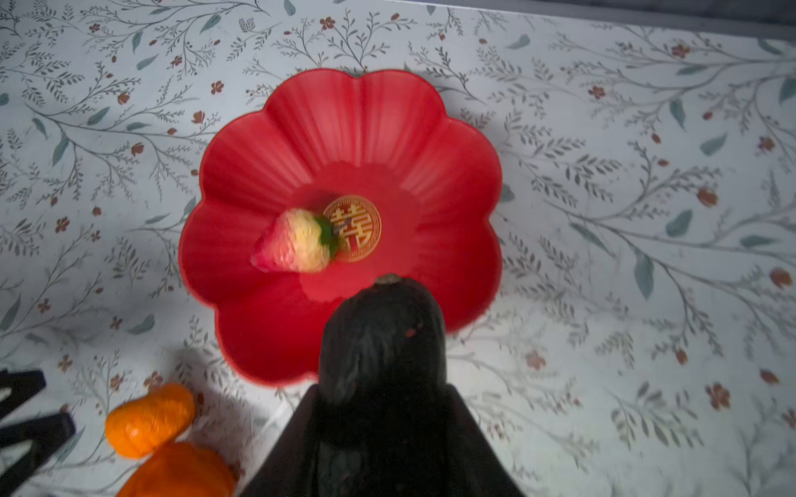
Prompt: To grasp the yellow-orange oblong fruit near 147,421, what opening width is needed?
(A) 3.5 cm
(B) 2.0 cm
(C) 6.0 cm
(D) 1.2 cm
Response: A

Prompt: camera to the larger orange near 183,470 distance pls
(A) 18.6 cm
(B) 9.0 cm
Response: A

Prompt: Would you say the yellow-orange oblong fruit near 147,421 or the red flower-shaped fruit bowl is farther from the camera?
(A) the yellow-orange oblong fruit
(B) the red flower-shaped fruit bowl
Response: B

